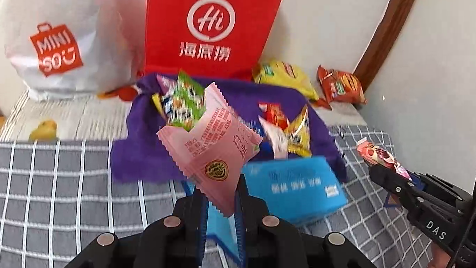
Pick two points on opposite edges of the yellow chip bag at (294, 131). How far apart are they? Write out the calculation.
Physical size ≈ 4.6 cm
Edge pixels: (283, 132), (309, 130)
Size in pixels = √((309 - 283)² + (132 - 130)²) = 26 px
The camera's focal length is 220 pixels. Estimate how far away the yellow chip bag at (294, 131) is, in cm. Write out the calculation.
Distance = focal length × physical size / size in pixels = 220 × 4.6 / 26 = 38.9 cm
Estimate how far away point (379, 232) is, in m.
0.270
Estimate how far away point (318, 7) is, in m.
0.459
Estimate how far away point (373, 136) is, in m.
0.481
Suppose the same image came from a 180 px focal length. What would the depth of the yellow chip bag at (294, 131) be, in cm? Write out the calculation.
Distance = focal length × physical size / size in pixels = 180 × 4.6 / 26 = 31.8 cm
